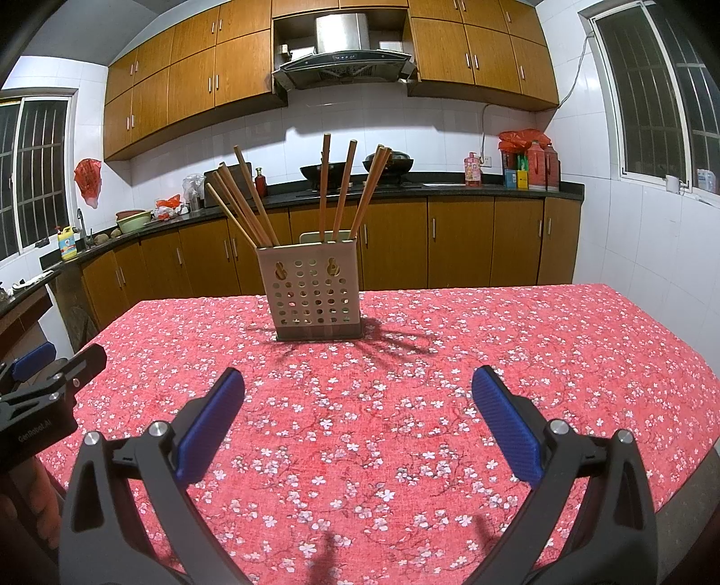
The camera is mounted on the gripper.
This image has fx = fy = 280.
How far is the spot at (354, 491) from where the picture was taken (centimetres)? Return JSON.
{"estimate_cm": 17.9}

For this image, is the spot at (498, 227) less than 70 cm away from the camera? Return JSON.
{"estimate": false}

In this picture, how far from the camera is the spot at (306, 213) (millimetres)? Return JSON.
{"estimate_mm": 1431}

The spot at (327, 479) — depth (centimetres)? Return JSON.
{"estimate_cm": 19.1}

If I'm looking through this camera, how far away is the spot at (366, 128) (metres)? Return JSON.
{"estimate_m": 1.737}

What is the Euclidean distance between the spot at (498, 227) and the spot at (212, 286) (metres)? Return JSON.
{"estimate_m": 1.794}

